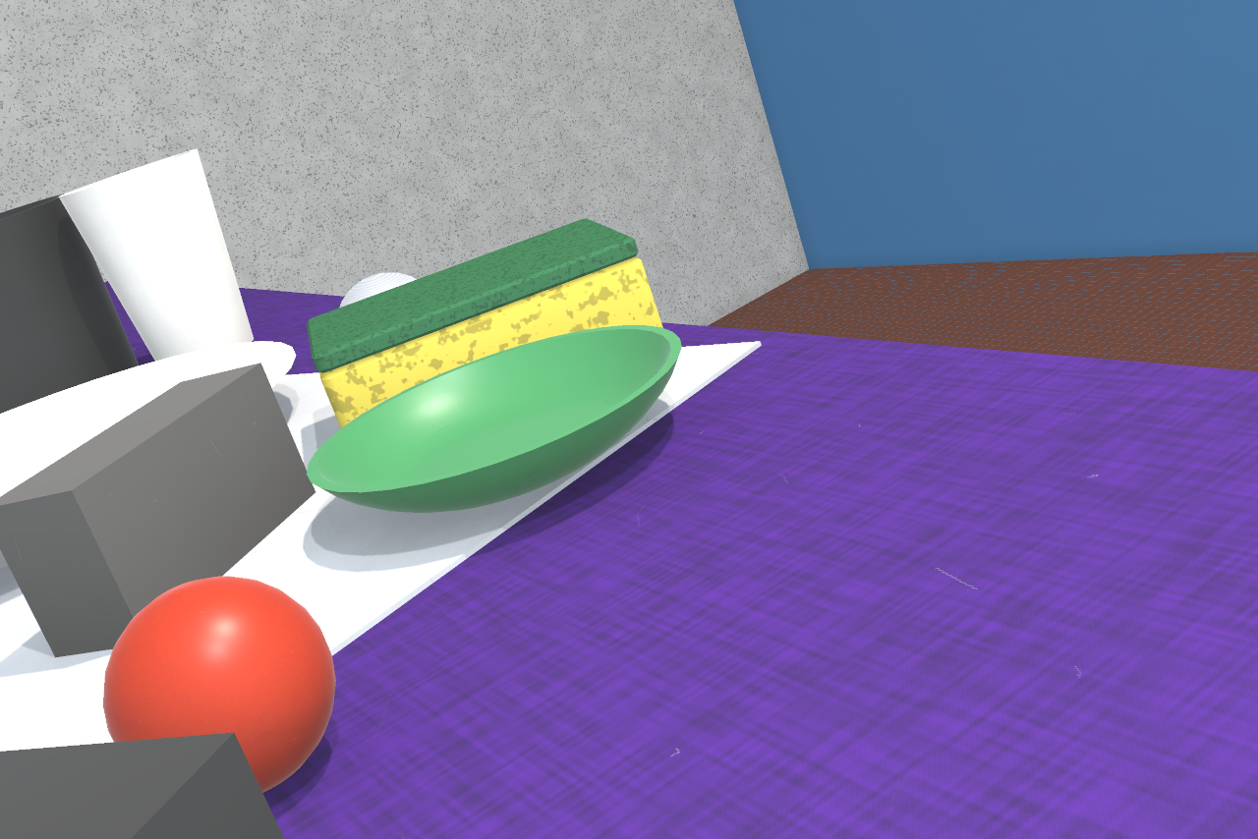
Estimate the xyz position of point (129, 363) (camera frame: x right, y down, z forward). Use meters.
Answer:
(-0.258, -0.029, 0.698)

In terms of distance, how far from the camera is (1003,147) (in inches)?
140.78

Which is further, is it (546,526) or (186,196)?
(186,196)

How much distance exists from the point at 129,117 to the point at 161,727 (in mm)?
3052

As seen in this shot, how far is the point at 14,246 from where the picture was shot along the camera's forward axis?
632 mm

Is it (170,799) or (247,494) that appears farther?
(247,494)

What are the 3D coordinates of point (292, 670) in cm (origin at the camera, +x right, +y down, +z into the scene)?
(-5.8, 4.3, 23.1)

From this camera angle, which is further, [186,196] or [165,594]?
[186,196]

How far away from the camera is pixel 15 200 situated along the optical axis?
2.870 metres

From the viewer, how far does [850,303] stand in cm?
382.9

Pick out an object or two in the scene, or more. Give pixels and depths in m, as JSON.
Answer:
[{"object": "ball", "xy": [224, 673], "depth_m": 0.225}, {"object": "cup", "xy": [164, 254], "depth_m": 0.645}]

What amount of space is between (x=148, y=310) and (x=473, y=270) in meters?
0.272

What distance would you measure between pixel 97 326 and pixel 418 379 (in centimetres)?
33.3

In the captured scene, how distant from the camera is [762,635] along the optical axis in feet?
0.790

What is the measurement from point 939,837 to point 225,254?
56.9 centimetres

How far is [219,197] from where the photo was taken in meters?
3.140

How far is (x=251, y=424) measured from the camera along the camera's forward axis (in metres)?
0.381

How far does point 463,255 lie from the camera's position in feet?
11.638
